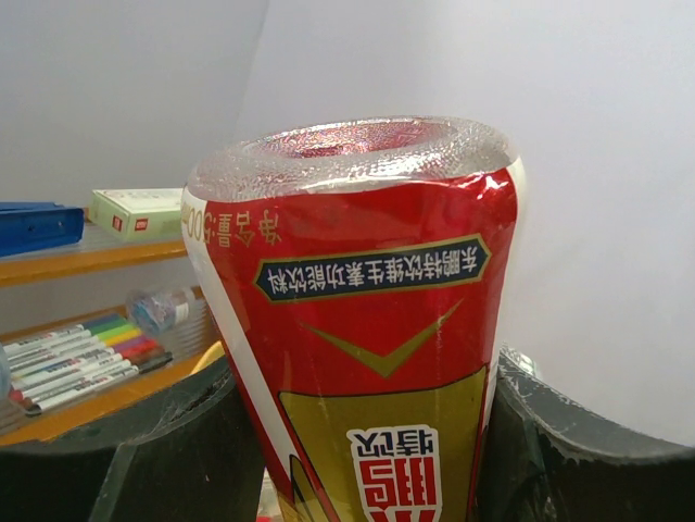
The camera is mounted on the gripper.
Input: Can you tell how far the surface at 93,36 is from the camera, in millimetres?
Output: 520
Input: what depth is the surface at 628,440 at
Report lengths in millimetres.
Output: 63
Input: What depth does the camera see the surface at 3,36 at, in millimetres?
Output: 460
